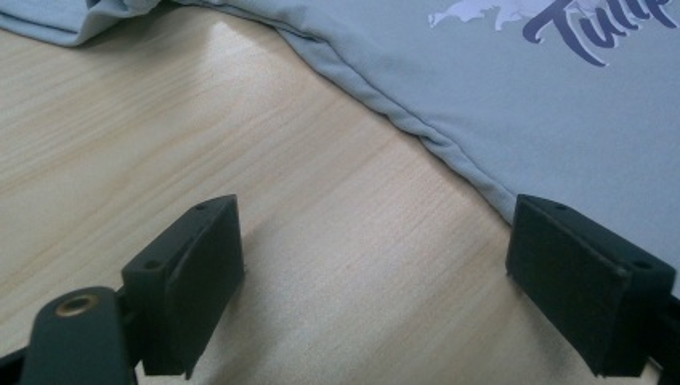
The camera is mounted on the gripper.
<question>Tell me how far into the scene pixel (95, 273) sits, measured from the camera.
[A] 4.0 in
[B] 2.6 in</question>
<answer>[A]</answer>
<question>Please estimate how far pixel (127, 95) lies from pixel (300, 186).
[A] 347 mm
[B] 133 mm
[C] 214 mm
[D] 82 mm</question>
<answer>[D]</answer>
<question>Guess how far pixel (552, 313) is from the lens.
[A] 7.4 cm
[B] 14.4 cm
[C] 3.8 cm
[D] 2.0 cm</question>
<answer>[A]</answer>
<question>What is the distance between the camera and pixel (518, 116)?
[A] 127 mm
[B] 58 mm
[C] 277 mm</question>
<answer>[A]</answer>
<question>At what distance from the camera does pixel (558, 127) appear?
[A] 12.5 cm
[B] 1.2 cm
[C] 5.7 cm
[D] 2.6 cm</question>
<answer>[A]</answer>
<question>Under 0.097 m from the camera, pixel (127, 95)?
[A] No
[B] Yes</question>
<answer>[A]</answer>
